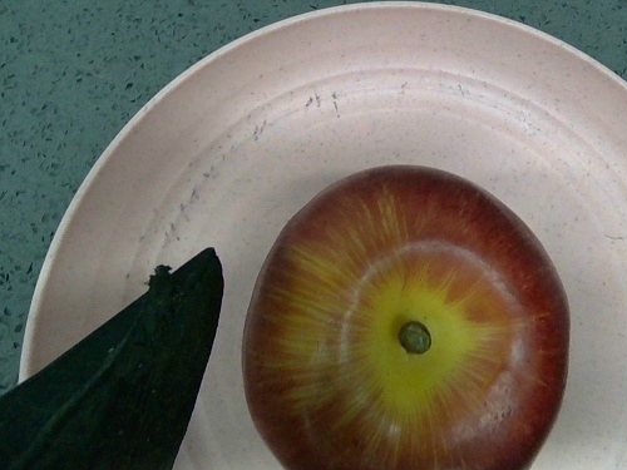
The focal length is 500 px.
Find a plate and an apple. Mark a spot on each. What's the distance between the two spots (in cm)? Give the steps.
Plate: pixel (335, 92), depth ≈ 18.4 cm
Apple: pixel (404, 346), depth ≈ 9.6 cm
Gap in the image plane ≈ 6.7 cm
Depth gap = 18.4 - 9.6 = 8.8 cm
Total distance = sqrt(gap in the image plane^2 + depth gap^2) = sqrt(6.7^2 + 8.8^2) = 11.1 cm
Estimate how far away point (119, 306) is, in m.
0.15
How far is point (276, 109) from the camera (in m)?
0.18
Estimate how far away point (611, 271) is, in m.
0.18
